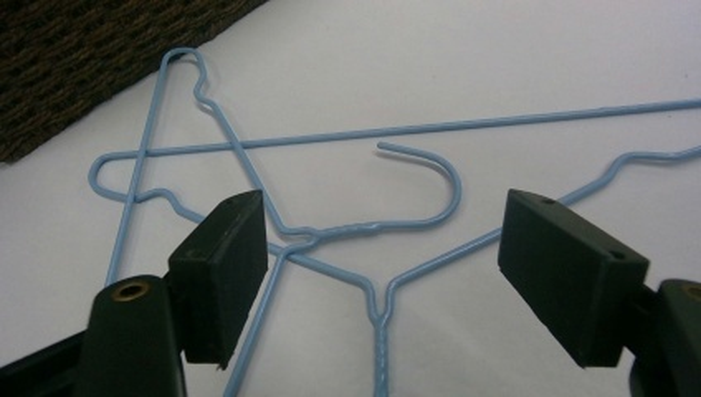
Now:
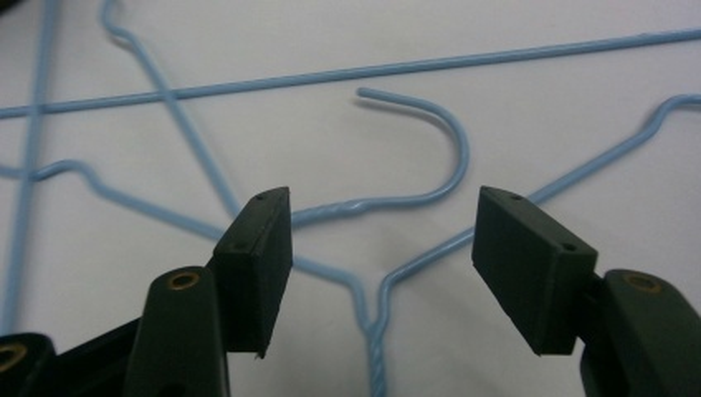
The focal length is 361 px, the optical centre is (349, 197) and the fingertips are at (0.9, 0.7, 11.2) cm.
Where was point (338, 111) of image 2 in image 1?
[361, 160]
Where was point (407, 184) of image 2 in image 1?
[413, 212]
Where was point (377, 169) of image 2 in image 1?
[390, 201]
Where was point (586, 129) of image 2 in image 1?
[556, 176]
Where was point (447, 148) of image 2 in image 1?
[445, 187]
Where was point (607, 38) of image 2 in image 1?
[575, 110]
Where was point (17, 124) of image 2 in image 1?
[127, 163]
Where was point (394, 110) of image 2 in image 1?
[404, 159]
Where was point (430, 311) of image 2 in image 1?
[427, 308]
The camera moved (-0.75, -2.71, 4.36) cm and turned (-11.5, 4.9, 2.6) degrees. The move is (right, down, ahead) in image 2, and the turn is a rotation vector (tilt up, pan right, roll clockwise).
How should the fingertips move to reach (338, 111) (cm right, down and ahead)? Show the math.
Same point in image 1: (361, 160)
Lens distortion: small
Corrected for the turn = (361, 160) rotated by (11.5, -4.9, -2.6) degrees = (326, 84)
Parallax in y = 84 - 111 = -27 px
Pixels from centre = 84 - 197 = -113 px
Depth = (focal length × move down - pixels from centre × move ahead) / parallax = (361 × (-2.71) - (-113) × 4.36) / (-27) = (-978.31 - (-492.68)) / (-27) = -485.63 / (-27) = 18.0 cm
Right of the camera = (x - centre x) × depth / focal length = (338 - 349) × 18.0 / 361 = -0.5 cm
Down from the camera = (y - centre y) × depth / focal length = (111 - 197) × 18.0 / 361 = -4.3 cm
From the fingertips = (right, down, depth) - fingertips = (-0.5, -4.3, 18.0) - (0.9, 0.7, 11.2) = (-1.4, -5.0, 6.8) cm
Between the fingers? no
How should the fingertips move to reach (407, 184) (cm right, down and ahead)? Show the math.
Same point in image 1: (413, 212)
Lens distortion: small
Corrected for the turn = (413, 212) rotated by (11.5, -4.9, -2.6) degrees = (381, 137)
Parallax in y = 137 - 184 = -47 px
Pixels from centre = 137 - 197 = -60 px
Depth = (focal length × move down - pixels from centre × move ahead) / parallax = (361 × (-2.71) - (-60) × 4.36) / (-47) = (-978.31 - (-261.6)) / (-47) = -716.71 / (-47) = 15.2 cm
Right of the camera = (x - centre x) × depth / focal length = (407 - 349) × 15.2 / 361 = 2.4 cm
Down from the camera = (y - centre y) × depth / focal length = (184 - 197) × 15.2 / 361 = -0.5 cm
From the fingertips = (right, down, depth) - fingertips = (2.4, -0.5, 15.2) - (0.9, 0.7, 11.2) = (1.5, -1.2, 4.0) cm
Between the fingers? no
